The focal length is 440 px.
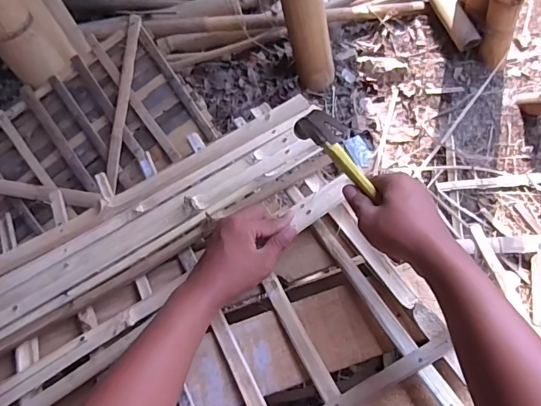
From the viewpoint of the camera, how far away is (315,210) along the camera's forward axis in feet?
1.83

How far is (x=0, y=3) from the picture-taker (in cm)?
79.8

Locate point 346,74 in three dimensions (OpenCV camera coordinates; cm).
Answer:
(21.0, -34.7, 119.4)

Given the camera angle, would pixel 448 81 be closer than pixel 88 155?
No

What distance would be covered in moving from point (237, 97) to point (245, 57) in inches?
6.37

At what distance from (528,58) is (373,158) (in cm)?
56.1

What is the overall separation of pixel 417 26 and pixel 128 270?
107.1cm

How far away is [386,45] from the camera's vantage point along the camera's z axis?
1.23 m

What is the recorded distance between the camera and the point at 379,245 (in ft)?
1.32

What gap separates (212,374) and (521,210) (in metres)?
0.75

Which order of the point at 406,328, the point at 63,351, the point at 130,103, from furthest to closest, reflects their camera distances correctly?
the point at 130,103
the point at 63,351
the point at 406,328

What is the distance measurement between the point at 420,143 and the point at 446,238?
73.6 centimetres

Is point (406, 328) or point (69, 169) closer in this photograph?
point (406, 328)

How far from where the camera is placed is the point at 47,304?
0.57 meters

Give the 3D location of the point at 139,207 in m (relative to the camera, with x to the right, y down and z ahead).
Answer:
(-0.179, 0.007, 0.629)

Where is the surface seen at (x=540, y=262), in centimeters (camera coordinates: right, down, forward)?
(53.0, 11.6, 81.6)

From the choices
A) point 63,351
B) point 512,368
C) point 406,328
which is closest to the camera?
point 512,368

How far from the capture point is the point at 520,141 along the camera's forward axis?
1008 millimetres

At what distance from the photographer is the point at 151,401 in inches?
15.07

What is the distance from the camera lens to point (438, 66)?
116.3 cm

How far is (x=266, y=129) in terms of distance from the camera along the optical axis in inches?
26.57

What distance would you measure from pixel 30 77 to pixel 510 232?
1000mm

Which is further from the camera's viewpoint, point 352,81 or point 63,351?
point 352,81
